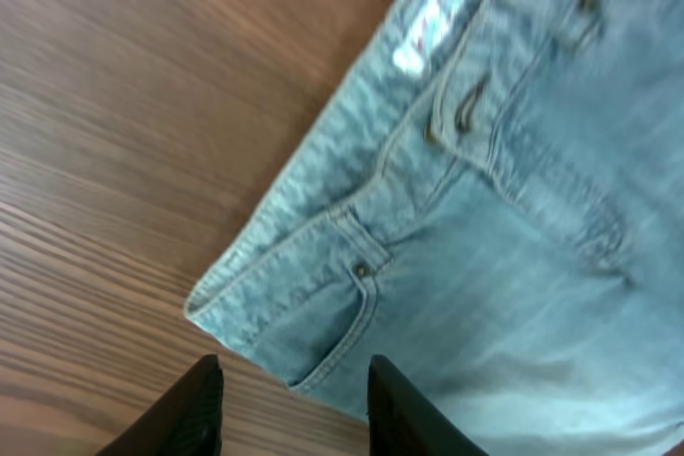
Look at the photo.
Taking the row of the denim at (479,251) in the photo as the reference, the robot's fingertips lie below it.
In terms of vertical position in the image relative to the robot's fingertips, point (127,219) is further up.
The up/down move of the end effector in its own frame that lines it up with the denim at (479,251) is 0.05 meters down.
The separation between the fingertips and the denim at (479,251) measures 0.18 meters.
